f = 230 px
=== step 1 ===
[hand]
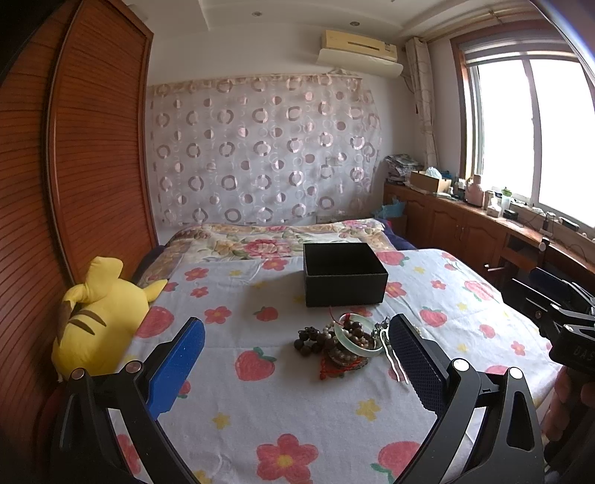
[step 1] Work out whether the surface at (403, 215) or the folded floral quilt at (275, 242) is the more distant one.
My answer is the surface at (403, 215).

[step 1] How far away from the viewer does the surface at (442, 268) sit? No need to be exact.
The depth is 0.4 meters.

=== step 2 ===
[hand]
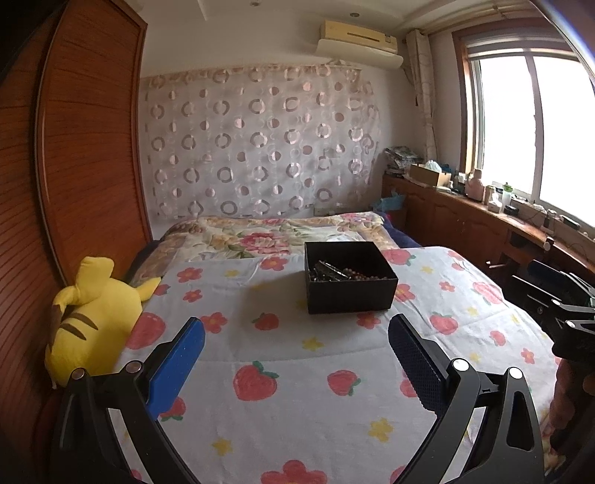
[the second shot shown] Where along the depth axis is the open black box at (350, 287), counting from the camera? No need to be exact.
I'd say 0.3 meters.

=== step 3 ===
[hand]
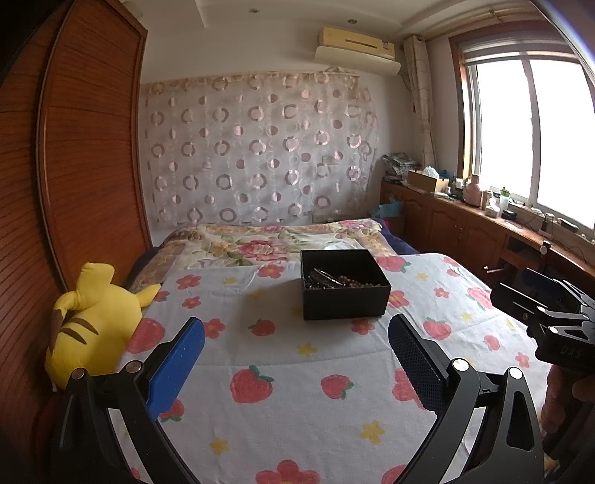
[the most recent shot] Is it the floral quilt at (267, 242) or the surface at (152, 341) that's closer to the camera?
That's the surface at (152, 341).

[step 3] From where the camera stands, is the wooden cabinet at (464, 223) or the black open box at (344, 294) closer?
The black open box is in front.

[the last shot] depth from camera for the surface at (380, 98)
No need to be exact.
The depth is 1.9 meters.

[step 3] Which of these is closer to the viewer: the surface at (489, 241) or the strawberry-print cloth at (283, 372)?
That would be the strawberry-print cloth at (283, 372).

